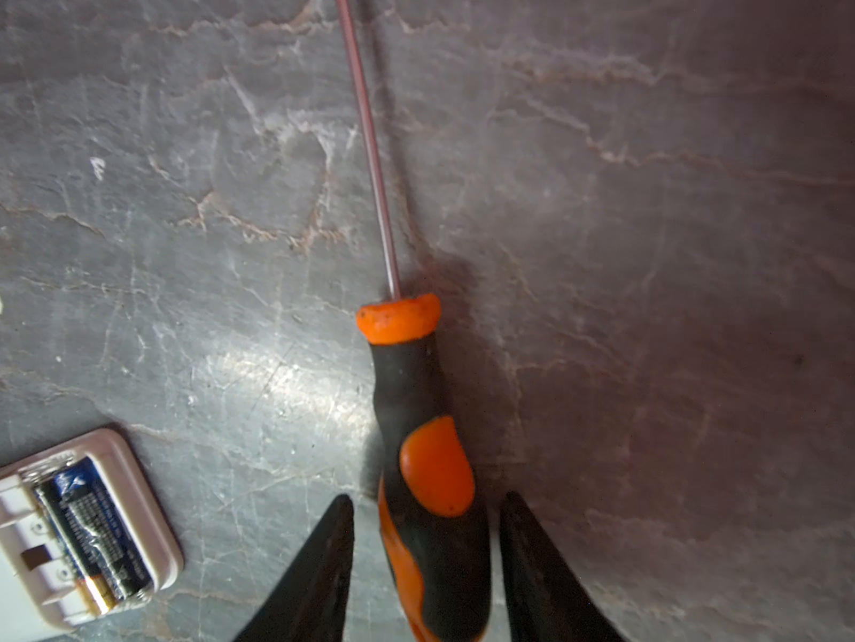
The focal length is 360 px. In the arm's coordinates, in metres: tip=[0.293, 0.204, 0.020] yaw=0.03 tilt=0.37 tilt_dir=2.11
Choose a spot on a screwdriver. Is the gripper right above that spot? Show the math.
Screwdriver: at (433, 516)
Going straight down, the gripper lands at: (417, 517)
Gap right in the picture ≈ 0.005 m
Gap up in the picture ≈ 0.010 m
Picture right, in the arm's axes = (cos(yaw), sin(yaw)) = (cos(0.03), sin(0.03)) = (1.000, 0.030)
Picture up, in the arm's axes = (-sin(yaw), cos(yaw)) = (-0.030, 1.000)
Move = gap right × picture right + gap up × picture up = 0.005 × (1.000, 0.030) + 0.010 × (-0.030, 1.000) = (0.005, 0.010) m
New position = tip + move = (0.293, 0.204) + (0.005, 0.010) = (0.298, 0.214) m
Distance to move = √(0.005² + 0.010²) = 0.011 m
Lined up (within 0.02 m)? 0.011 < 0.02, so yes
